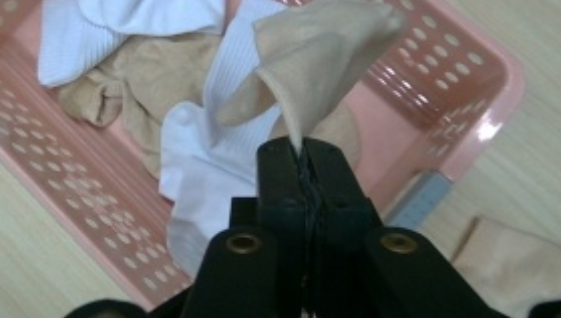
Can you tell how far pixel (403, 137) is from the camera? Answer in a sentence. Answer: Pixel (403, 137) sits 0.292 metres from the camera.
is the camera less than 0.1 metres away from pixel (435, 29) Answer: No.
quick check: pixel (135, 240) or pixel (431, 174) closer to cam? Answer in a sentence. Answer: When pixel (135, 240) and pixel (431, 174) are compared by distance to the camera, the closer is pixel (431, 174).
Give the depth of pixel (439, 143) relative to the camera. Answer in a sentence. Answer: Pixel (439, 143) appears at a camera distance of 0.238 metres.
